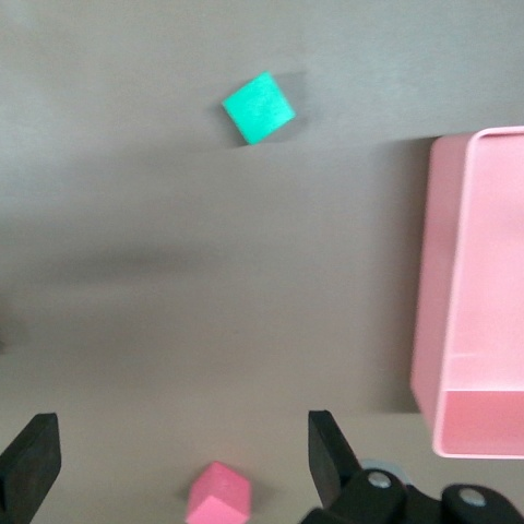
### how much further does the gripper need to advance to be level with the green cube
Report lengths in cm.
24.4 cm

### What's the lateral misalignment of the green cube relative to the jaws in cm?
right by 5.6 cm

